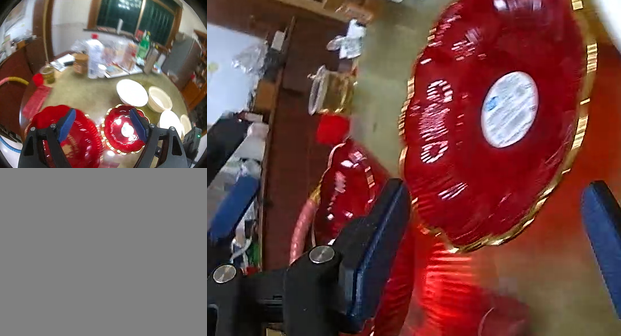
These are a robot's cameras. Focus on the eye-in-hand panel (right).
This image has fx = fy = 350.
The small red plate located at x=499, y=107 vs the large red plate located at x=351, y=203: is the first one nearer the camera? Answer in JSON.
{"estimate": true}
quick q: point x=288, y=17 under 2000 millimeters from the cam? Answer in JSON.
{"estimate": true}
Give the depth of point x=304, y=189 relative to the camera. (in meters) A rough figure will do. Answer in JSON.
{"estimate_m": 1.21}
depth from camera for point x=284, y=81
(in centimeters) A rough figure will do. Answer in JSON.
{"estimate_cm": 131}
